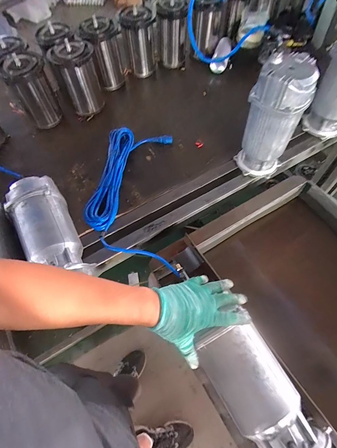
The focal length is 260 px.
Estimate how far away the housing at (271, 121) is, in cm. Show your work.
Edges: (304, 52), (245, 175)
Physical size ≈ 36.5 cm
Size in the image = √((304 - 245)² + (175 - 52)²) = 136 px
Distance from the camera = focal length · physical size / size in the image = 260 · 36.5 / 136 = 69.8 cm
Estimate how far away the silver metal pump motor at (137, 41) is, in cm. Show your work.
Edges: (133, 6), (147, 77)
Physical size ≈ 28.6 cm
Size in the image = √((147 - 133)² + (77 - 6)²) = 72 px
Distance from the camera = focal length · physical size / size in the image = 260 · 28.6 / 72 = 103.3 cm
